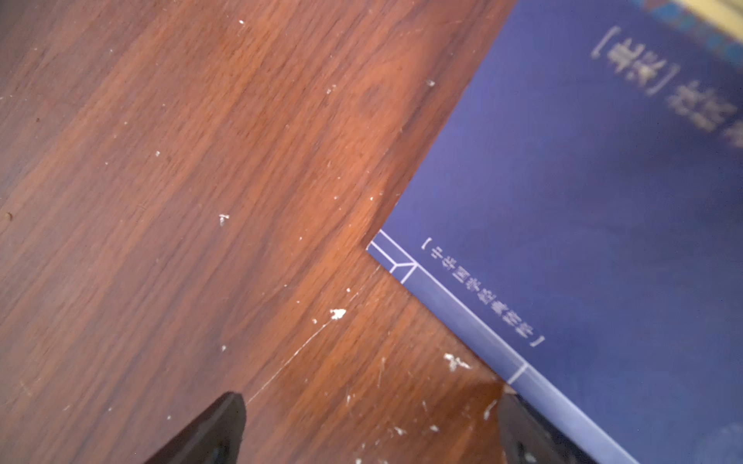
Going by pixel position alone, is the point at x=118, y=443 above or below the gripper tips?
below

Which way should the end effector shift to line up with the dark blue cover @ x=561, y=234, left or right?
right

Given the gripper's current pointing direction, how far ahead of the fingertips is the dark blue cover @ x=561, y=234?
0.5 inches

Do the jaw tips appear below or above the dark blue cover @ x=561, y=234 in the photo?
below

